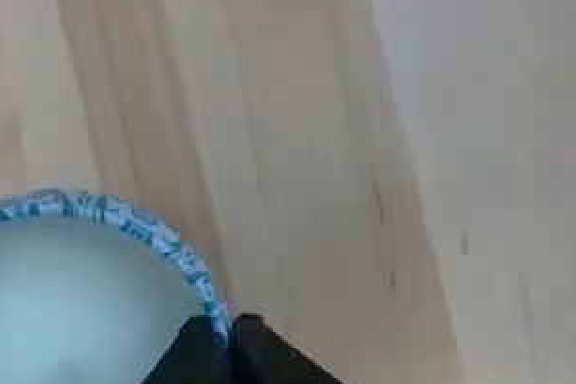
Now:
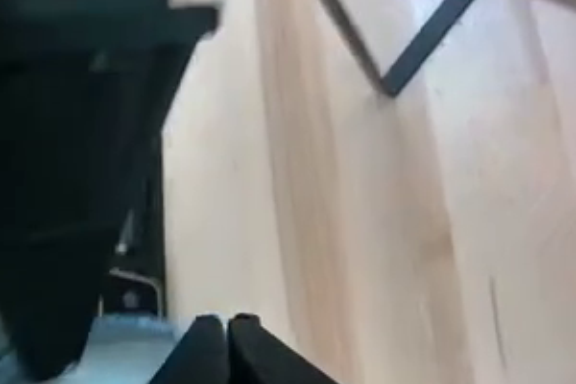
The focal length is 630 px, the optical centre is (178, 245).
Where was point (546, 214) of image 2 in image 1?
out of view
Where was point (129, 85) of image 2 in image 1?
moved
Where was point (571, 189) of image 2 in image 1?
out of view
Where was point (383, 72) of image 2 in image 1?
out of view
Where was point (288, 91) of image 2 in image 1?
out of view
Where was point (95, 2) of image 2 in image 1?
moved
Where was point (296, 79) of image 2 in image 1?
out of view
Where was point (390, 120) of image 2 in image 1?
out of view
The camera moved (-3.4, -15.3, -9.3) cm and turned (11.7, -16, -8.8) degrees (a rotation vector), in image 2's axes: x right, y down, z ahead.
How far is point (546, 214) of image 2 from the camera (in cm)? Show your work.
Same point in image 1: out of view, so can't triangulate
Depth ≈ 23.9 cm
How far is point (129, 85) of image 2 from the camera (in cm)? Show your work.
Same point in image 1: it moved, so can't triangulate
Depth ≈ 10.3 cm
